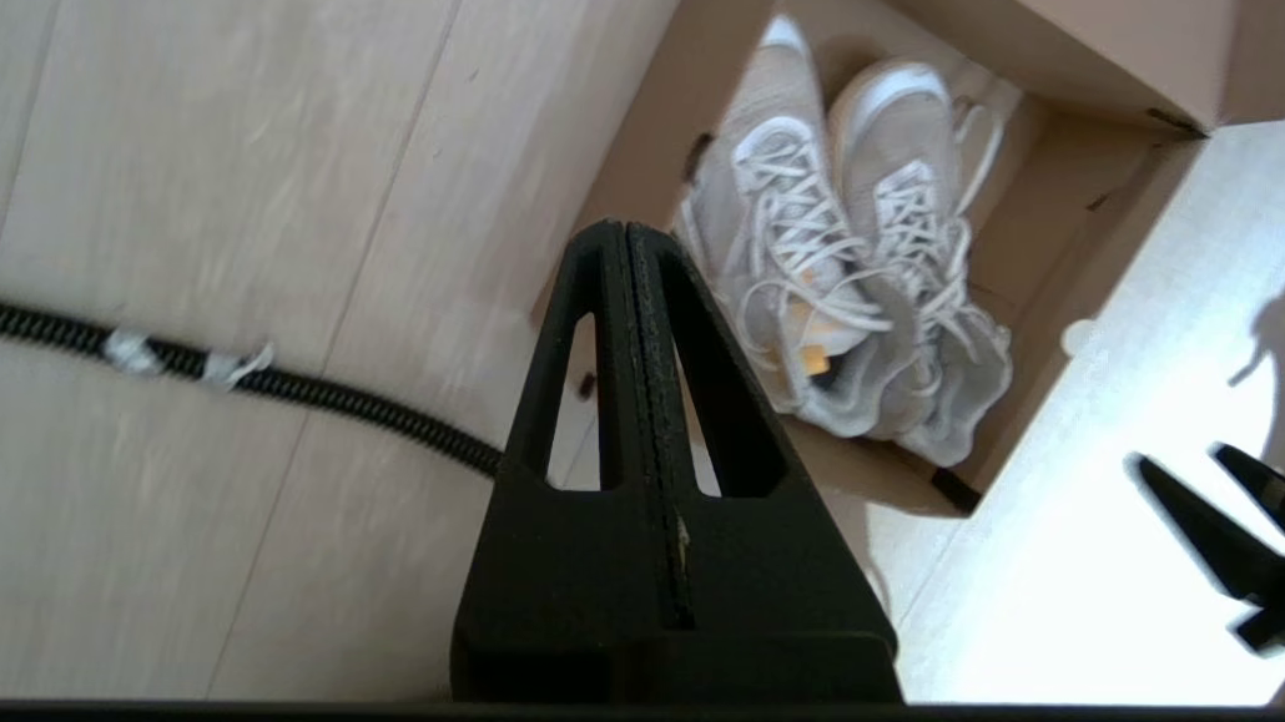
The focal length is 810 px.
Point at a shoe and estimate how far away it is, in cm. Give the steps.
Position in the image: (893, 131)
Edge pixels: (908, 61), (948, 465)
Apparent size = √((948 - 908)² + (465 - 61)²) = 406 px
Actual size ≈ 27.2 cm
Distance from the camera = focal length × actual size / apparent size = 810 × 27.2 / 406 = 54.3 cm
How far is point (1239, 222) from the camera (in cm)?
67.2
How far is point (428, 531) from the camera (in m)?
0.623
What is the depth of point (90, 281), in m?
0.508
